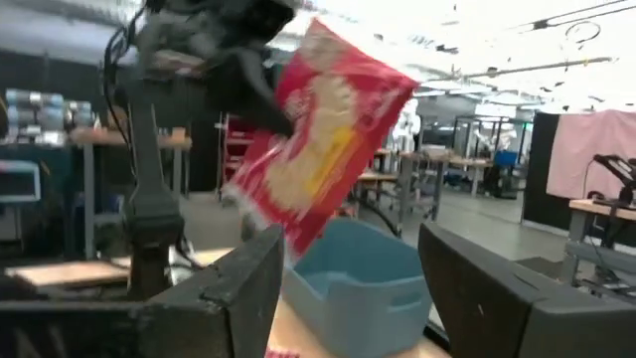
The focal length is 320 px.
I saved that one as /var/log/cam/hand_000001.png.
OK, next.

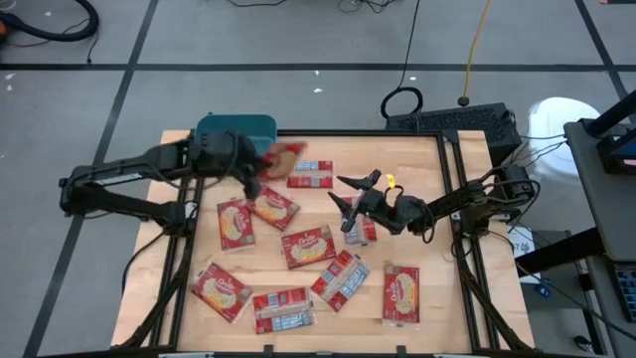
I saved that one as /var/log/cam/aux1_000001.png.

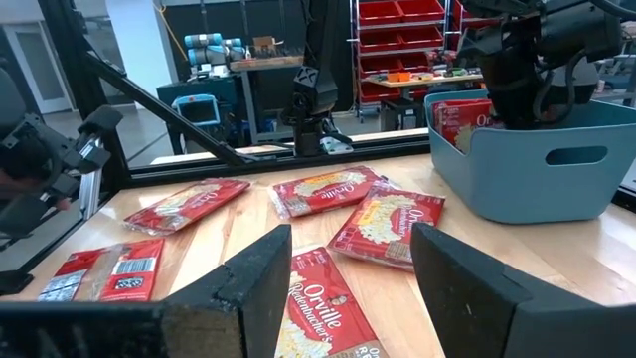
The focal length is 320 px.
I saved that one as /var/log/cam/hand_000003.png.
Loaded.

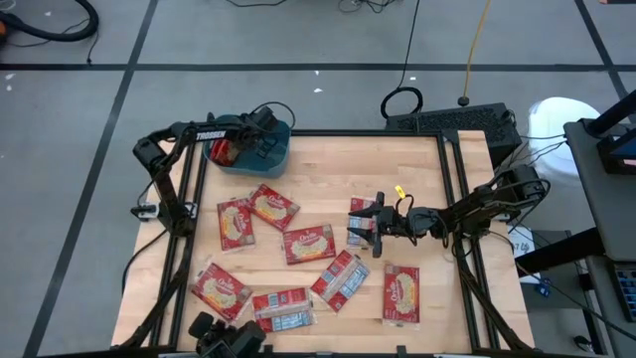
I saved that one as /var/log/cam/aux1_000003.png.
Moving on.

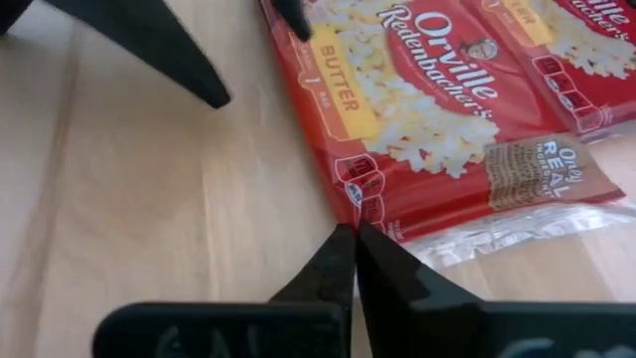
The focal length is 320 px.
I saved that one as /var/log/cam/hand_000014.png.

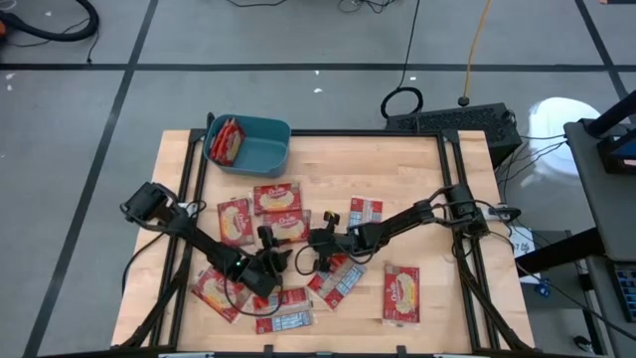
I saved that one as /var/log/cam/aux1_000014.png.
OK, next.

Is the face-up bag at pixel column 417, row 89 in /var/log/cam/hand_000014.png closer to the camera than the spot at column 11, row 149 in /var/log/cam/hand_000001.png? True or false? True.
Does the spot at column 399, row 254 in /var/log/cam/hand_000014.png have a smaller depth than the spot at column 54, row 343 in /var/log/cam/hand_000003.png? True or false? False.
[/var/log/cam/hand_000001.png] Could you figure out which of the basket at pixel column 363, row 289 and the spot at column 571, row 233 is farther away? The spot at column 571, row 233.
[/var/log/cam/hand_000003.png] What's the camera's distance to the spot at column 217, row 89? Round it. 2.4m.
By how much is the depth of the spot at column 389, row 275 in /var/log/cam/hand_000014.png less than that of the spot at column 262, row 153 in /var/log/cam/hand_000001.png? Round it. 0.2m.
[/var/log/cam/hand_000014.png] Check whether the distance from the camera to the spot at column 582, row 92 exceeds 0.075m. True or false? True.
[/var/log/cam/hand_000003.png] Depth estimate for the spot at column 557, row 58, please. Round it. 0.3m.
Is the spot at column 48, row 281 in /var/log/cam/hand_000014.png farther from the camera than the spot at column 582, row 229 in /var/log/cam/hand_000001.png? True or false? False.
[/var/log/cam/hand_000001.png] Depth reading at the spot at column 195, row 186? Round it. 3.9m.
